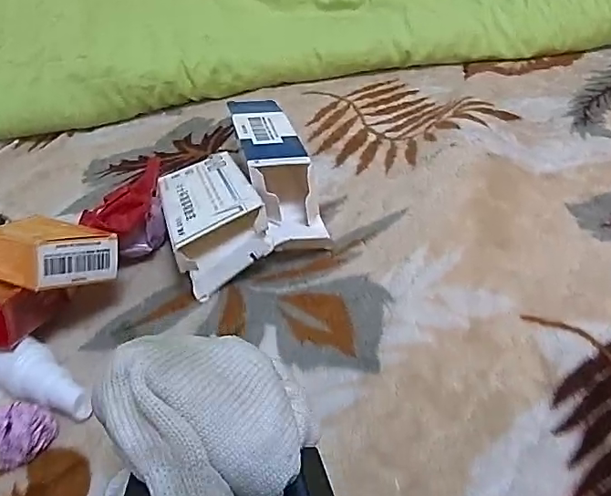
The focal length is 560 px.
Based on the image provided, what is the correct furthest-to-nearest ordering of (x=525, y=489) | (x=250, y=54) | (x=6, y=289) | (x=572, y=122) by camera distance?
(x=250, y=54), (x=572, y=122), (x=6, y=289), (x=525, y=489)

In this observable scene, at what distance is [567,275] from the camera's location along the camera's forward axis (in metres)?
0.245

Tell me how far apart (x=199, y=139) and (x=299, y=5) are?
0.613ft

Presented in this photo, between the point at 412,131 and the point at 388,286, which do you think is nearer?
the point at 388,286

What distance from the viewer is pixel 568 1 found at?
0.453m

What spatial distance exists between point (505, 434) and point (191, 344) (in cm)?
12.8

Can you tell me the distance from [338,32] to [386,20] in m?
0.044

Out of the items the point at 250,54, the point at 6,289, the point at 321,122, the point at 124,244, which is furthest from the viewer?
the point at 250,54

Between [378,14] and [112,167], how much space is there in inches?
10.76

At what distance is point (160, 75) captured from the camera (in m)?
0.489

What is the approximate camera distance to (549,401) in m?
0.191

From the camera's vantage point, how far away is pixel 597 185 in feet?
0.981

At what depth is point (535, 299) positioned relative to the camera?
0.775 ft

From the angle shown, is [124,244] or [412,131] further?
[412,131]

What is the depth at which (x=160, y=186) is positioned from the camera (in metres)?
0.347

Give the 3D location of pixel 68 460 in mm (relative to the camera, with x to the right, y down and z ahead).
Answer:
(-99, 89, 209)

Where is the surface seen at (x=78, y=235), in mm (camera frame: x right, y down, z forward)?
(-111, -8, 260)

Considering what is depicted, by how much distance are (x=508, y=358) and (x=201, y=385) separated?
149mm

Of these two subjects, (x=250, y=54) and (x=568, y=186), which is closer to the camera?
(x=568, y=186)

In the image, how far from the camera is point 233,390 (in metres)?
0.107

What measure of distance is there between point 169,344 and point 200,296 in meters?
0.173

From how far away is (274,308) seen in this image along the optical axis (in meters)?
0.266

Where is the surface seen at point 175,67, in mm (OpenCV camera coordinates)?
(-115, -170, 490)
